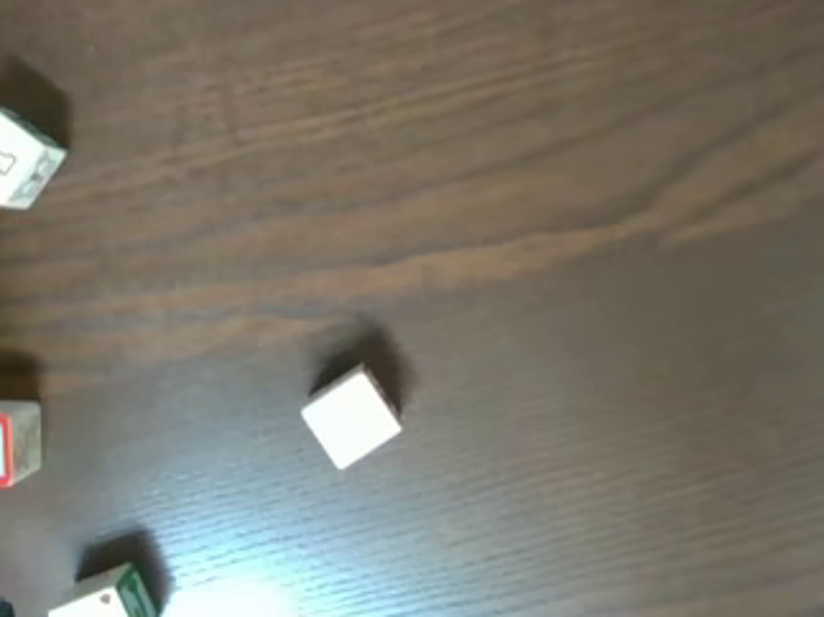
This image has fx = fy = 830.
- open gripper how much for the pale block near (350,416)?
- Something like 3.1cm.
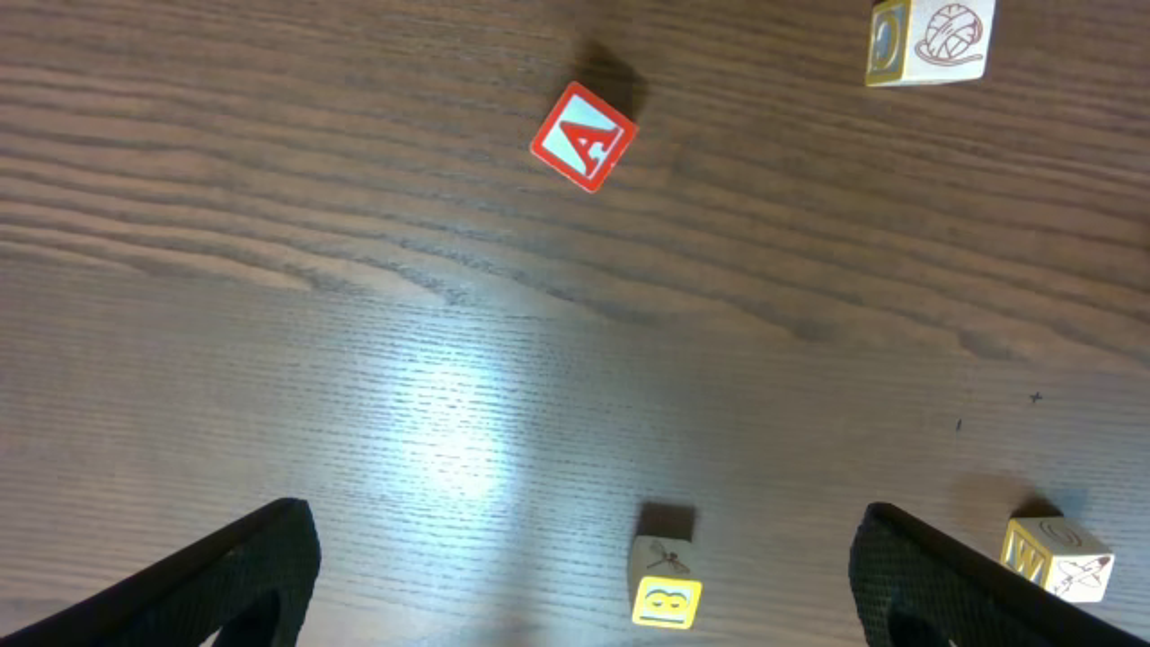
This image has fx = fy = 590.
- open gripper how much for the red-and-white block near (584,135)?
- Something like 2.9cm.
